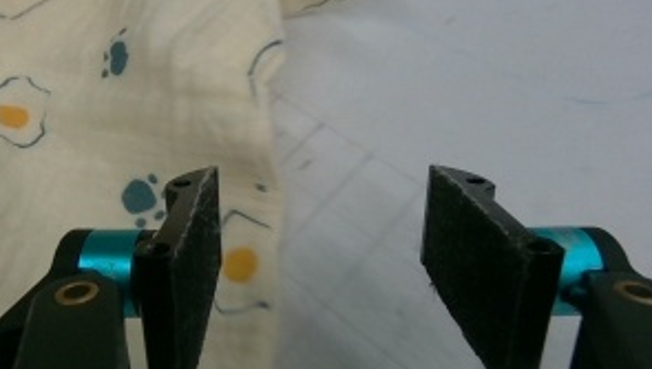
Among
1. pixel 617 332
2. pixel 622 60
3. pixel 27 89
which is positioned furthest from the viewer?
pixel 622 60

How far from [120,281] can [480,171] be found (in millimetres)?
114

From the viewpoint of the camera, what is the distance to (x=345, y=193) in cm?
14.6

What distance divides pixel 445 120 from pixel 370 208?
1.68 inches

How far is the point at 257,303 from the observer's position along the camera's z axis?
0.412ft

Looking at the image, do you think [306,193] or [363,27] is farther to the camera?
[363,27]

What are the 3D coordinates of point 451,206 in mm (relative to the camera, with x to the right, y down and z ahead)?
(23, 4, 91)

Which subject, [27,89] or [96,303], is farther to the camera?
[27,89]

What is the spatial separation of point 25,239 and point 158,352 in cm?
7.6

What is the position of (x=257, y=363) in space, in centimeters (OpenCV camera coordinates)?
(-1.7, 4.4, 11.7)

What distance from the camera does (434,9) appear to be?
19.3 centimetres

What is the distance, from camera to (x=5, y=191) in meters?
0.128

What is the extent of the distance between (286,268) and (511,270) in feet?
0.230

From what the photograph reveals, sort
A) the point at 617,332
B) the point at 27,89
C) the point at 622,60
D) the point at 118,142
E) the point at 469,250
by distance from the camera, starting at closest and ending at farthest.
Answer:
1. the point at 617,332
2. the point at 469,250
3. the point at 118,142
4. the point at 27,89
5. the point at 622,60

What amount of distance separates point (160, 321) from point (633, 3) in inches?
8.35

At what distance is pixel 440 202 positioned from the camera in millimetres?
96

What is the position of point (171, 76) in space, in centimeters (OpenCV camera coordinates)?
(-3.9, -2.7, 11.8)

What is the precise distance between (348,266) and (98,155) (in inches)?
3.11

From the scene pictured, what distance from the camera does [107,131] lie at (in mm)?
134

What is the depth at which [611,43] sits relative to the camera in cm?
18.5

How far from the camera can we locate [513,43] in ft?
0.603

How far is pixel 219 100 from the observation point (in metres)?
0.116

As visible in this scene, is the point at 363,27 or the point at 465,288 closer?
the point at 465,288
